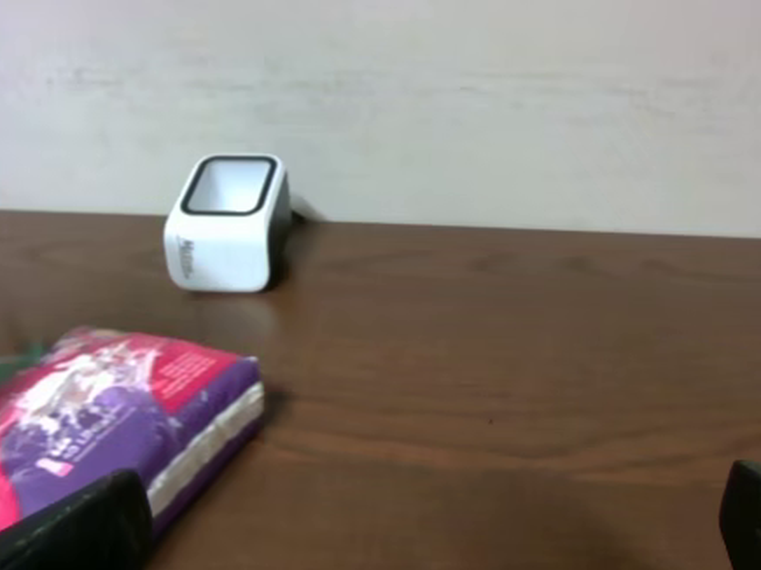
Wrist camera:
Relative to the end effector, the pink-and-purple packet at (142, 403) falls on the left.
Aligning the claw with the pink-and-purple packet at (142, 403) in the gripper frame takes 0.140 m left and 0.083 m down.
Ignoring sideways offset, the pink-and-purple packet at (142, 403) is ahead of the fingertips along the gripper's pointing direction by 0.159 m.
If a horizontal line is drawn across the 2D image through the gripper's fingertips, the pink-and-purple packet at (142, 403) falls above it.
